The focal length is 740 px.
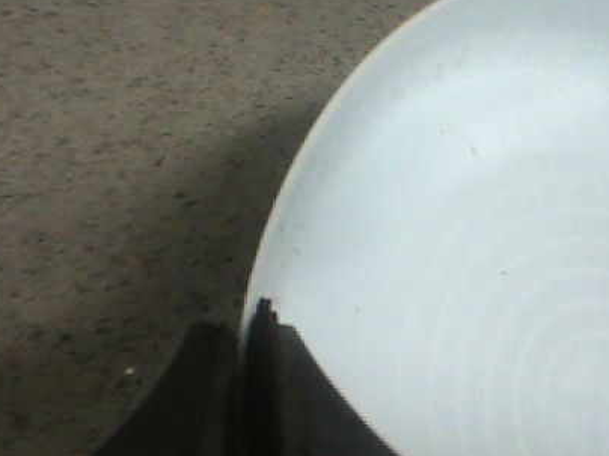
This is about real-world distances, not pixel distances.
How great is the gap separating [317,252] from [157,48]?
0.143 m

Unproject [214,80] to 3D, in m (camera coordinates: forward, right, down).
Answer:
(0.265, -0.032, -0.054)

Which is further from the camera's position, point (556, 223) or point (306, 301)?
point (556, 223)

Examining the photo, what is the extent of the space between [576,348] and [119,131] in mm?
156

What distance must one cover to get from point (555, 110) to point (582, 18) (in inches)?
0.83

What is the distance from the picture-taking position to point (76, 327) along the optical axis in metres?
0.222

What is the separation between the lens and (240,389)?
0.120 m

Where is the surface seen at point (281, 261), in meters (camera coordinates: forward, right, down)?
(0.148, -0.005, 0.007)

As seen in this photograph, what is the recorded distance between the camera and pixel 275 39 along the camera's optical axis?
0.914 ft

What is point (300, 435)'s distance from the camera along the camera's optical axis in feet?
0.281

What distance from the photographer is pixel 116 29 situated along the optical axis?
0.858 ft

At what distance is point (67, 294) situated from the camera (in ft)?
0.735

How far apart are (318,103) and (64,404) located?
13.7cm

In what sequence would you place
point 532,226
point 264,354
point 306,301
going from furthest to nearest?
1. point 532,226
2. point 306,301
3. point 264,354

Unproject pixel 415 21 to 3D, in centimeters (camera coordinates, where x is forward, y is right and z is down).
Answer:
(15.3, 2.3, -4.2)

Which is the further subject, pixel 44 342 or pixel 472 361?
pixel 44 342

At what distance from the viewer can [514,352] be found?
17.0cm

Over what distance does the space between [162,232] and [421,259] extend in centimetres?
10.5

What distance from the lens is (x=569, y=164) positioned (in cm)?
18.0

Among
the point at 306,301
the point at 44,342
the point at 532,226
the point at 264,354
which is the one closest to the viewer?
the point at 264,354

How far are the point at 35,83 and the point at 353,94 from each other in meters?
0.141

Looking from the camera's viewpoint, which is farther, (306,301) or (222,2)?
(222,2)

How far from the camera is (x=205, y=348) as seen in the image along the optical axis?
0.364 feet
